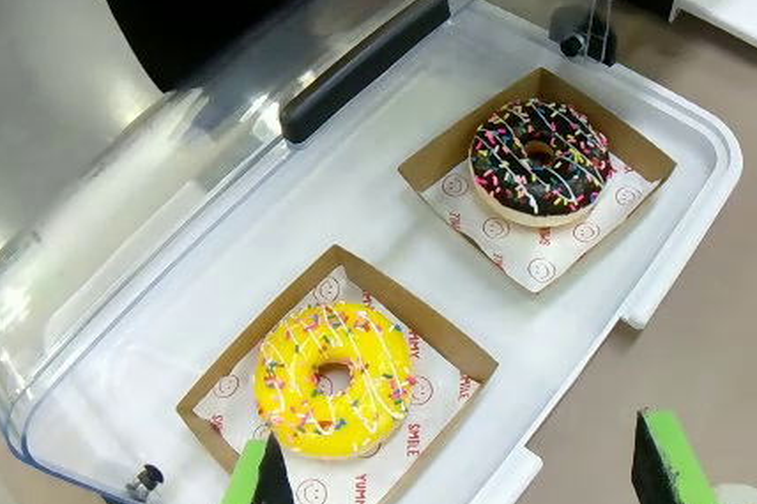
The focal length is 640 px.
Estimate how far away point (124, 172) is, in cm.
24.4
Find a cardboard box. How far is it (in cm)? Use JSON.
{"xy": [412, 312], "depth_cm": 38.1}
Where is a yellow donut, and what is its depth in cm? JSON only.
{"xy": [313, 423], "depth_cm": 33.8}
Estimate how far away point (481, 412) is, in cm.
36.4
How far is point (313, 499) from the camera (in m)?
0.34
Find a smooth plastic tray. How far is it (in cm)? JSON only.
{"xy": [317, 193], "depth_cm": 45.6}
